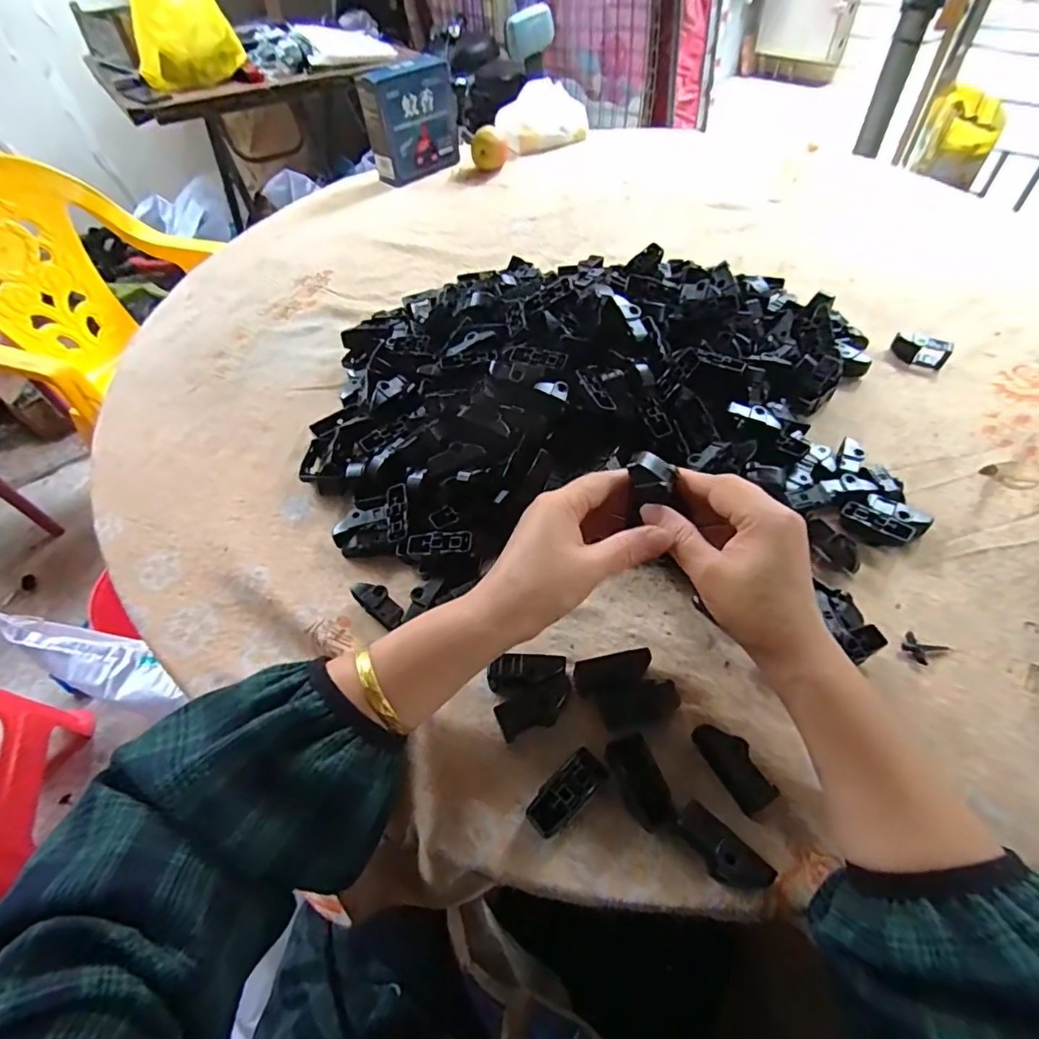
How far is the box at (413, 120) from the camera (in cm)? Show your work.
Opposite edges: (398, 62), (426, 176)
Physical span ≈ 18.3 cm
Apparent span = sqrt((426 - 398)^2 + (176 - 62)^2) = 117 px
Focal length ≈ 550 px
Depth = focal length * physical span / apparent span = 550 * 18.3 / 117 = 86.0 cm
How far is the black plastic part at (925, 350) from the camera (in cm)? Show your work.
Opposite edges: (890, 346), (950, 356)
Physical span ≈ 6.0 cm
Apparent span = sqrt((950 - 890)^2 + (356 - 346)^2) = 61 px
Depth = focal length * physical span / apparent span = 550 * 6.0 / 61 = 54.1 cm
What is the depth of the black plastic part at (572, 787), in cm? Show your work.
Opposite edges: (597, 758), (533, 828)
Physical span ≈ 5.3 cm
Apparent span = sqrt((597 - 533)^2 + (828 - 758)^2) = 95 px
Depth = focal length * physical span / apparent span = 550 * 5.3 / 95 = 30.7 cm
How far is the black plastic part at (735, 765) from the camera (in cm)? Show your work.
Opposite edges: (699, 724), (763, 811)
Physical span ≈ 6.1 cm
Apparent span = sqrt((763 - 699)^2 + (811 - 724)^2) = 108 px
Depth = focal length * physical span / apparent span = 550 * 6.1 / 108 = 31.1 cm
